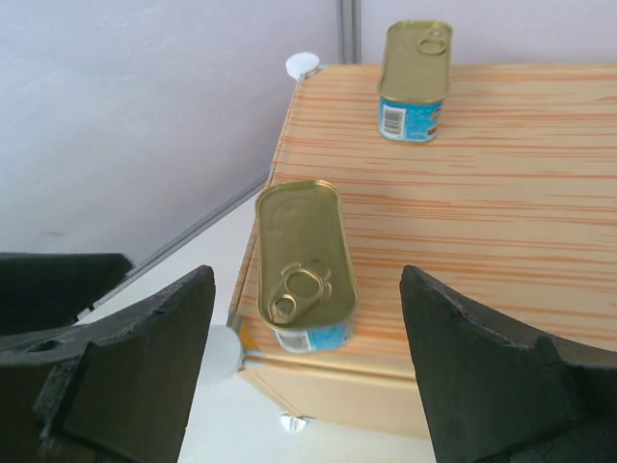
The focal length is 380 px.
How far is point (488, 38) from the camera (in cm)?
50.7
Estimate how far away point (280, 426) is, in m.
0.49
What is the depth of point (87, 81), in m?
0.47
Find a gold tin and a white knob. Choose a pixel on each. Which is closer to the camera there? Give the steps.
Gold tin: at (309, 298), depth ~ 20.2 cm
White knob: at (303, 65), depth ~ 39.0 cm
Compare the depths: 20.2 < 39.0
Answer: gold tin
